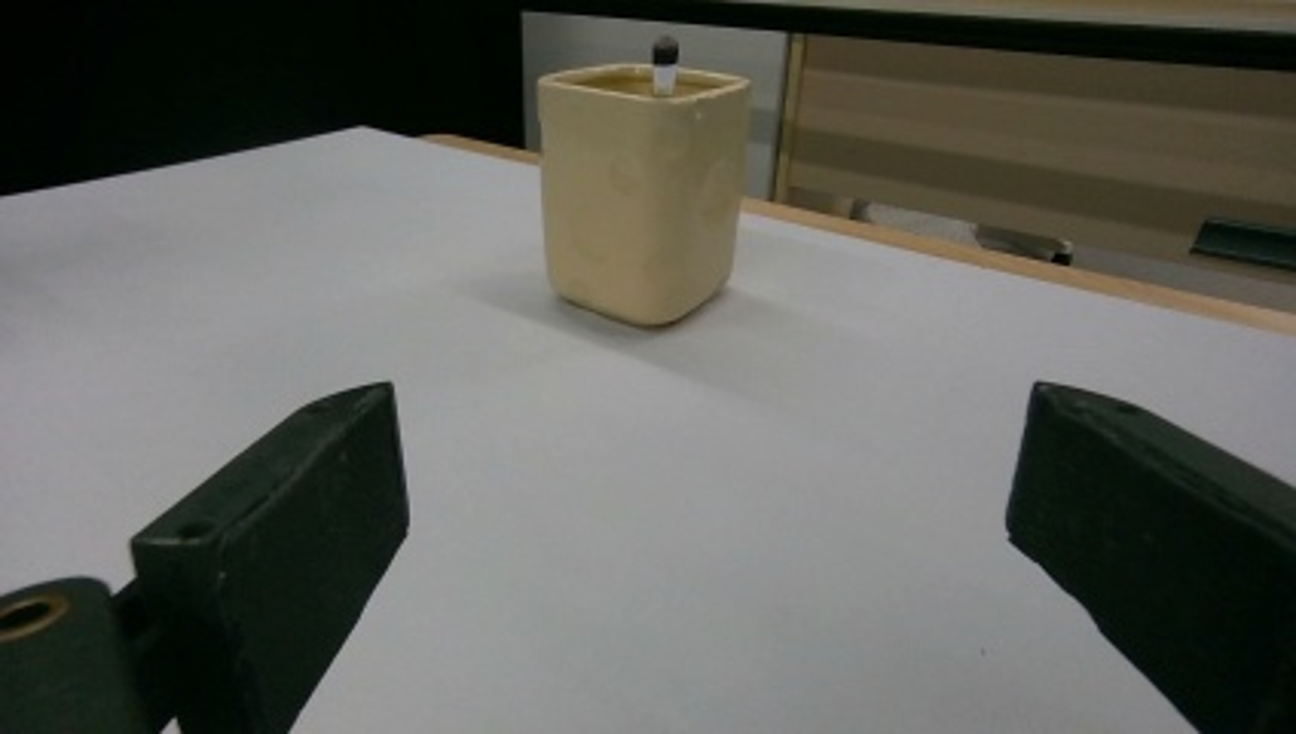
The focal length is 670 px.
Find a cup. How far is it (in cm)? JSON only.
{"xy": [646, 188], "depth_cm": 28.5}
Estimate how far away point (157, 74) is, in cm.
94.3
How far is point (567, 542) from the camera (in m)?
0.21
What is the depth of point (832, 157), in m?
1.49
